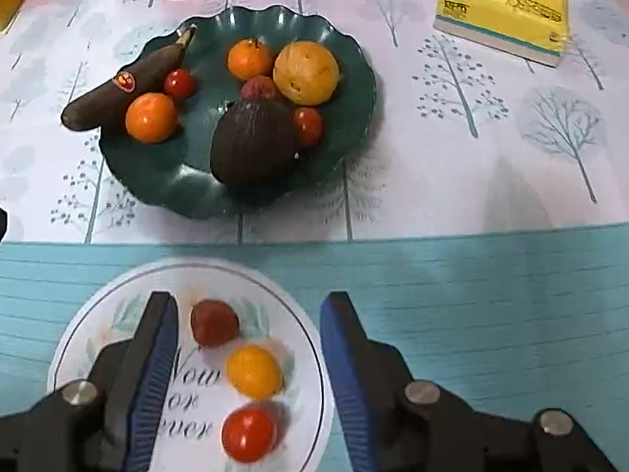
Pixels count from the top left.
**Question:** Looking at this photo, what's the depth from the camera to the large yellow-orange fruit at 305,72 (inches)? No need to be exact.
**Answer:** 14 inches

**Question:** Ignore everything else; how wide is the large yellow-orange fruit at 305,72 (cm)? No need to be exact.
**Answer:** 6 centimetres

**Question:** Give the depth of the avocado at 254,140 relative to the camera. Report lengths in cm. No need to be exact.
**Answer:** 32 centimetres

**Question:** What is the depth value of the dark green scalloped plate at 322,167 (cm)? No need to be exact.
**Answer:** 34 centimetres

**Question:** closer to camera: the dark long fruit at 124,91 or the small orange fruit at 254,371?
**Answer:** the small orange fruit

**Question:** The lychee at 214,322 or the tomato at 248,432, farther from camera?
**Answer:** the lychee

